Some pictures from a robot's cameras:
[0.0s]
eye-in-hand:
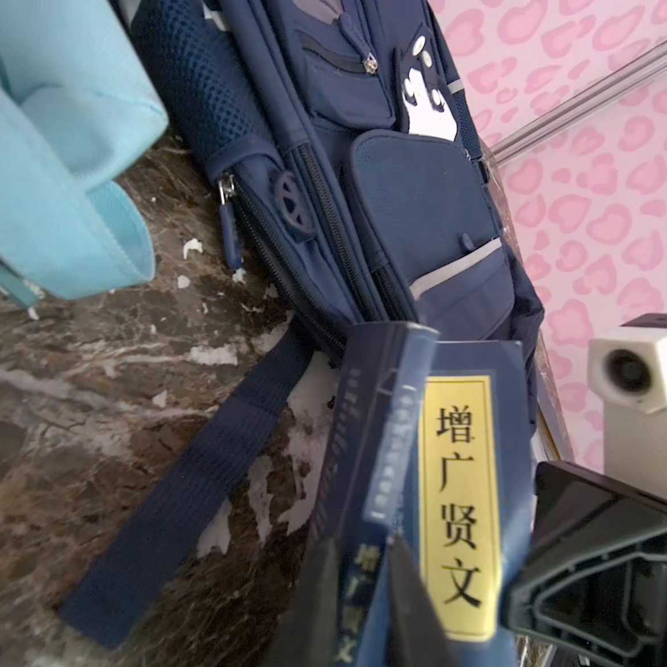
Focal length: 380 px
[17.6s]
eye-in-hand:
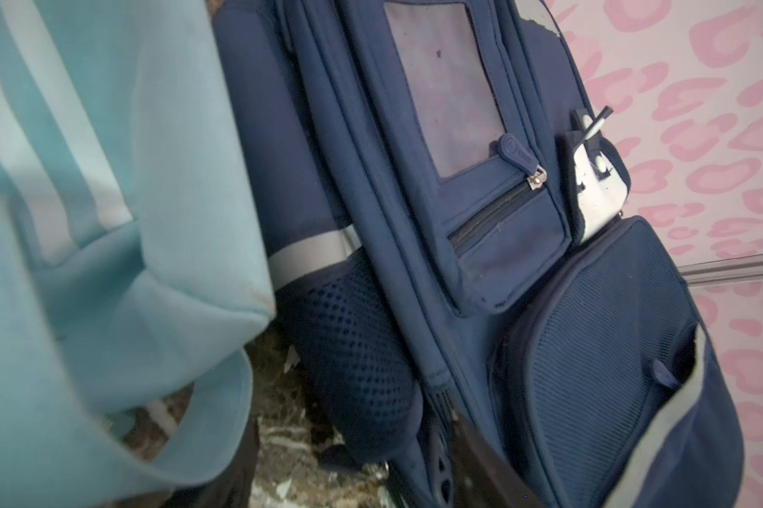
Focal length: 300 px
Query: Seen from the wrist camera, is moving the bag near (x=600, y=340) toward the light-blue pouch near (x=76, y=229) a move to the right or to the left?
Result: Left.
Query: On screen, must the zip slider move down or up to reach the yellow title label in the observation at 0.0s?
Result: Down.
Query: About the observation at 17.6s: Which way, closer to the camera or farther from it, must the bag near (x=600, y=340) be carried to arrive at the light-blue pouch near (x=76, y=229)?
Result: Closer.
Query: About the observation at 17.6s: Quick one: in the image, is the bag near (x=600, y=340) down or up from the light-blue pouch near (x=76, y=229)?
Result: Down.
